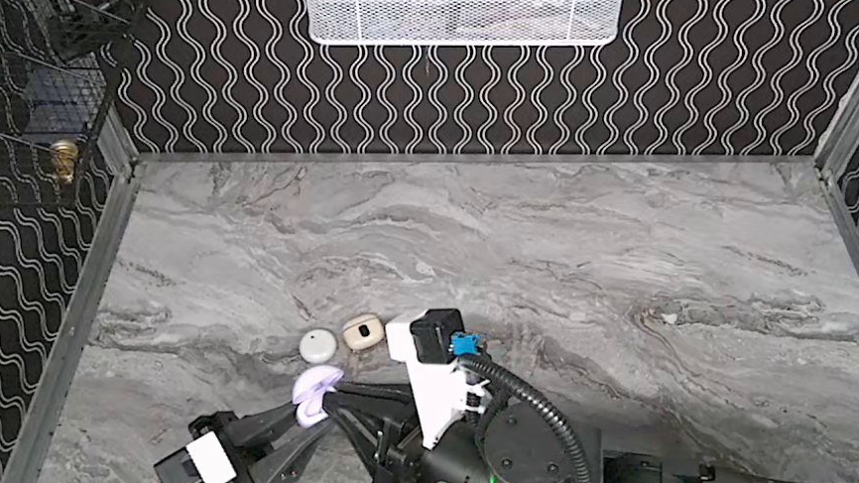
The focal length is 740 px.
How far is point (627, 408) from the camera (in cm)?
96.2
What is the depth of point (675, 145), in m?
1.259
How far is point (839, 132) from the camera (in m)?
1.195
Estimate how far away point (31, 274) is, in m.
1.009
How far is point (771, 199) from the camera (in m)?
1.182
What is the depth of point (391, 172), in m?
1.215
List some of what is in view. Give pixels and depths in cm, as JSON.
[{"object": "brass object in basket", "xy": [63, 151], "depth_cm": 83.1}]
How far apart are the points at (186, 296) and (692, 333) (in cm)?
71.8
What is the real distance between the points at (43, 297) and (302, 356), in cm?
38.1
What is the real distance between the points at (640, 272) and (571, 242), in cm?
10.9
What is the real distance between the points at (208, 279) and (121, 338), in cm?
14.2
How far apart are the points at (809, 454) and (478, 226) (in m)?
0.541
